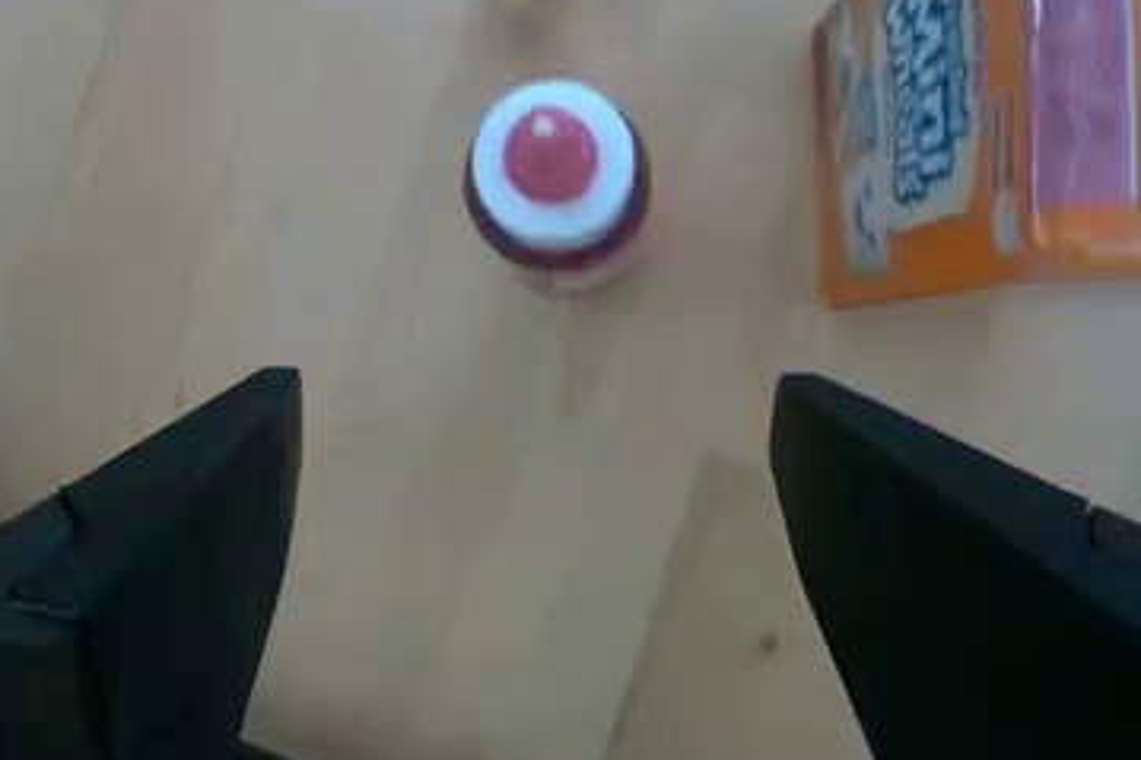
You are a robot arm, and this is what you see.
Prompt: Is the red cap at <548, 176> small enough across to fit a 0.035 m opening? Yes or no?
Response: Yes

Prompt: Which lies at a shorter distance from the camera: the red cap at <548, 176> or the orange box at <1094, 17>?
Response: The orange box

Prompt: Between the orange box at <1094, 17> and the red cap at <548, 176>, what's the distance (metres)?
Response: Around 0.079 m

